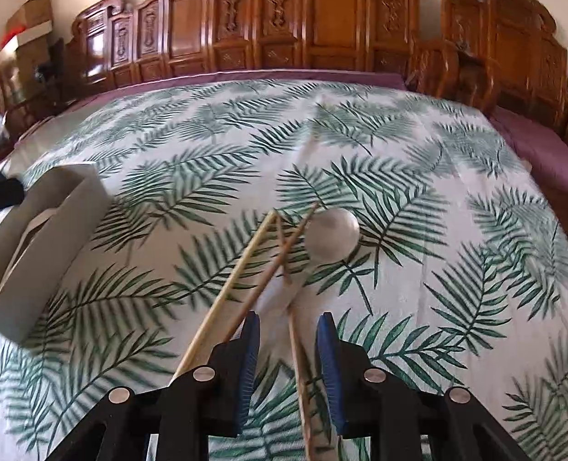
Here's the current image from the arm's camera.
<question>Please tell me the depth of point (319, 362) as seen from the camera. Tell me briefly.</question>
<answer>Point (319, 362) sits about 158 millimeters away.</answer>
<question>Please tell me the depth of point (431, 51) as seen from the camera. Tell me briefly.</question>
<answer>Point (431, 51) sits about 620 millimeters away.</answer>
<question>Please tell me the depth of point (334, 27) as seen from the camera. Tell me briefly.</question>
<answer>Point (334, 27) sits about 940 millimeters away.</answer>
